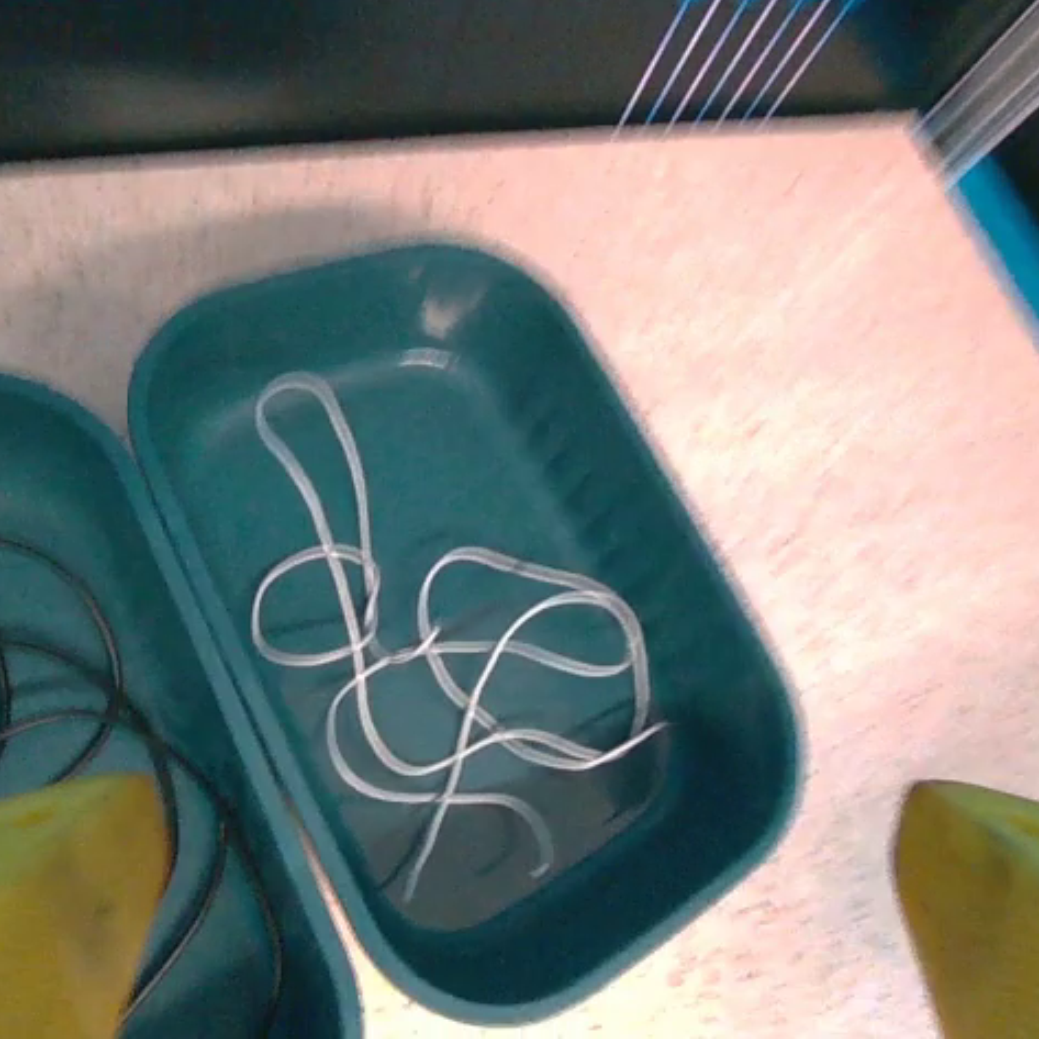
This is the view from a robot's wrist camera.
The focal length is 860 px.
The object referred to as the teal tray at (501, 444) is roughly 24.2 cm long.
